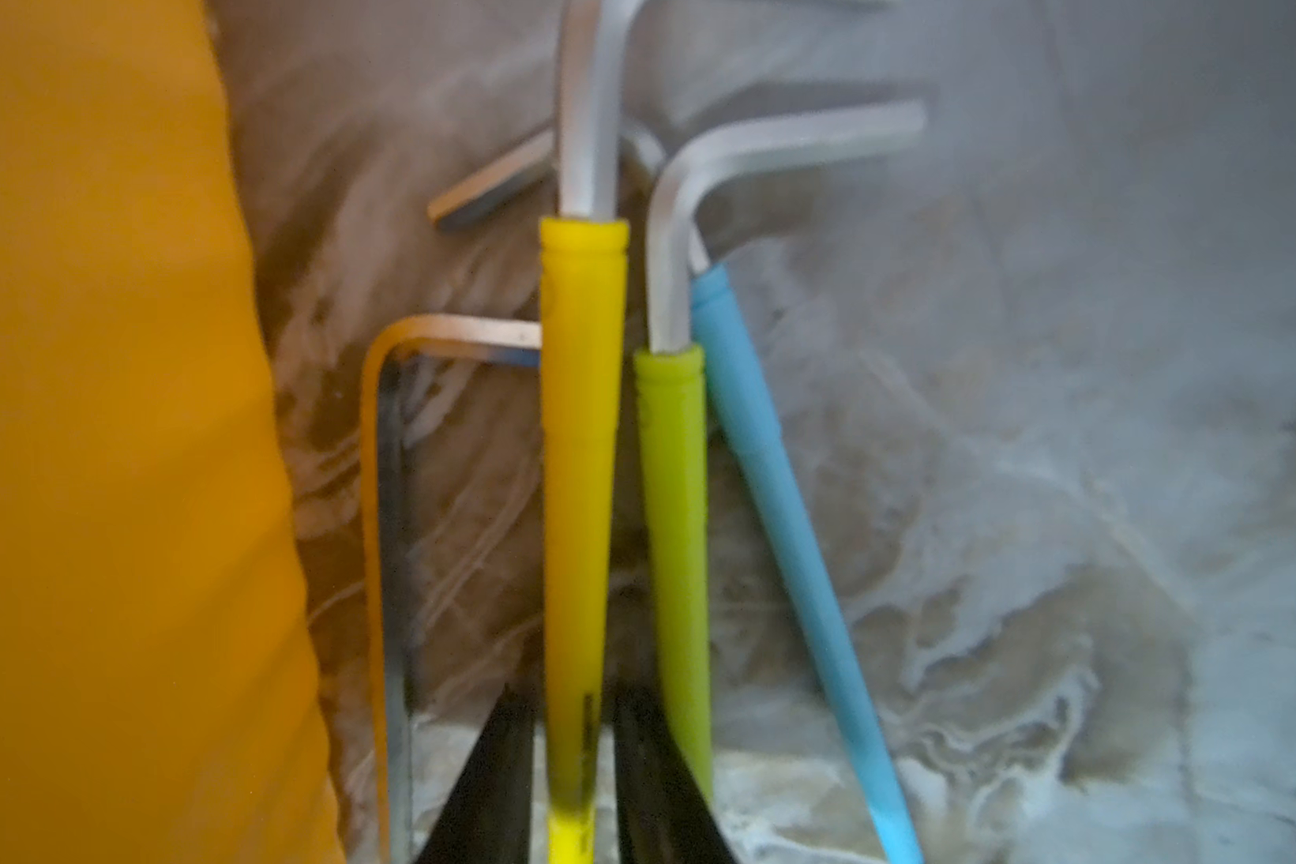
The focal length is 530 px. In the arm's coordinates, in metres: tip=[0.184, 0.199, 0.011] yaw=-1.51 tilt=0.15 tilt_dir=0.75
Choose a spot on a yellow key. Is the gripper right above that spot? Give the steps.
Yellow key: at (580, 436)
Going straight down, the gripper lands at: (580, 718)
Offset right in the picture ≈ 0.000 m
Offset up in the picture ≈ 0.056 m
Picture right, in the arm's axes = (cos(yaw), sin(yaw)) = (cos(-1.51), sin(-1.51)) = (0.061, -0.998)
Picture up, in the arm's axes = (-sin(yaw), cos(yaw)) = (0.998, 0.061)
Move = offset right × picture right + offset up × picture up = 0.000 × (0.061, -0.998) + 0.056 × (0.998, 0.061) = (0.056, 0.003) m
Goal = tip + move = (0.184, 0.199) + (0.056, 0.003) = (0.240, 0.202) m
Distance to move = √(0.056² + 0.003²) = 0.056 m
Lined up (within 0.02 m)? 0.056 ≥ 0.02, so no
